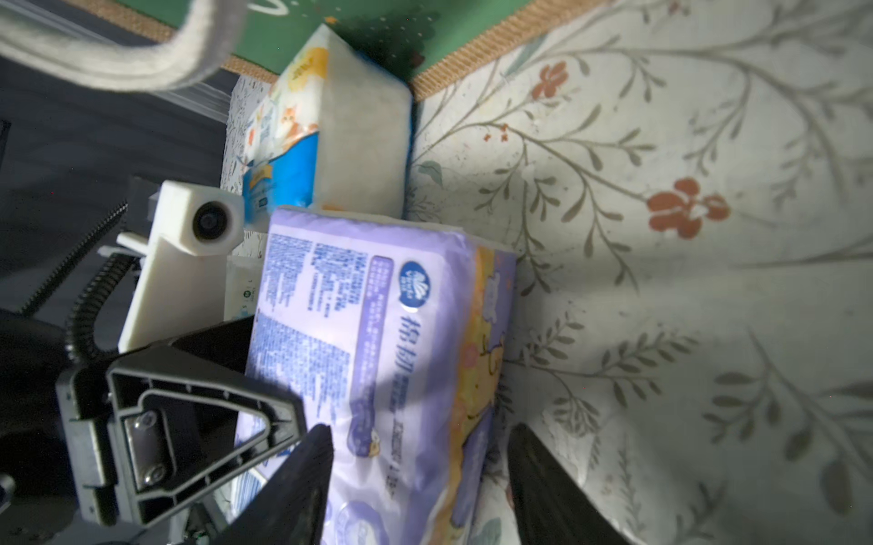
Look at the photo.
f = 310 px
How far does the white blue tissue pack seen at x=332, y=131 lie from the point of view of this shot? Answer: ~16 cm
